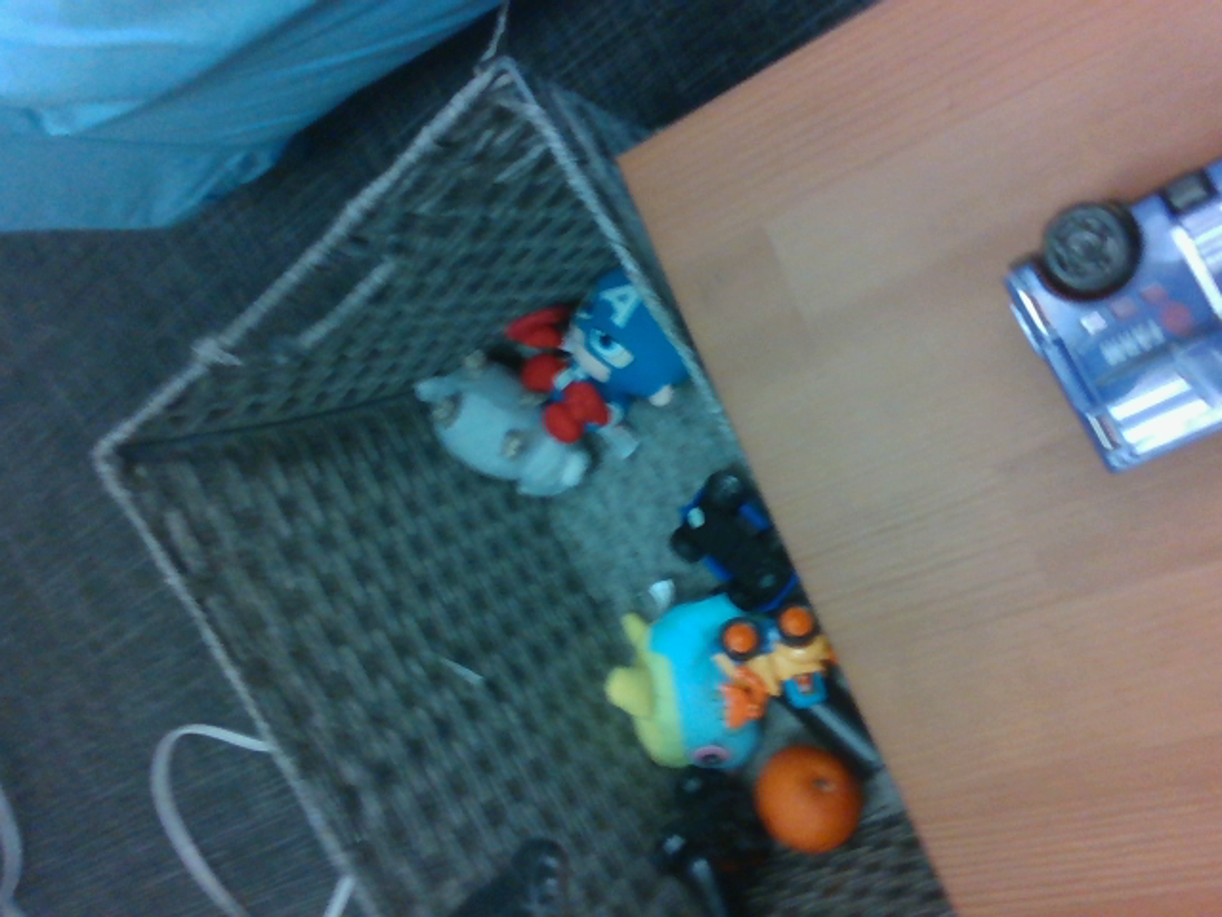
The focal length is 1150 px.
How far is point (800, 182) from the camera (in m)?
0.339
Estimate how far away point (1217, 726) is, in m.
0.306
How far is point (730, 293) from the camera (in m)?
0.354
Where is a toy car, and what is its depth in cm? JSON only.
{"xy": [1117, 304], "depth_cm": 26.0}
